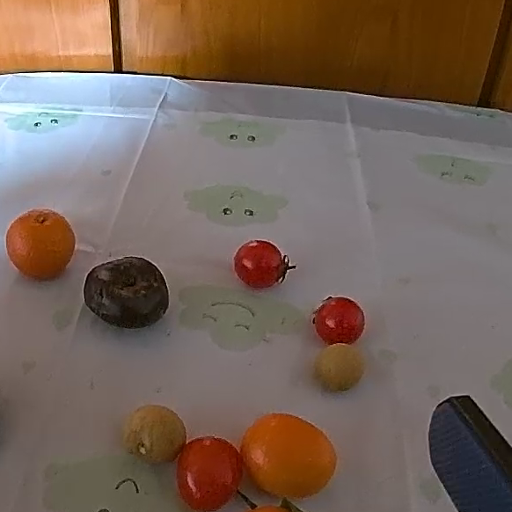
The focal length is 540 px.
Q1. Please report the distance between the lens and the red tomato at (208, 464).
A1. I'd say 199mm.

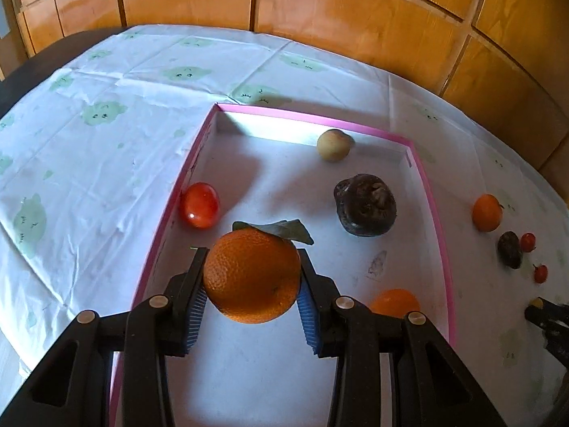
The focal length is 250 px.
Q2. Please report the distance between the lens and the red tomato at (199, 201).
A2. I'd say 150mm.

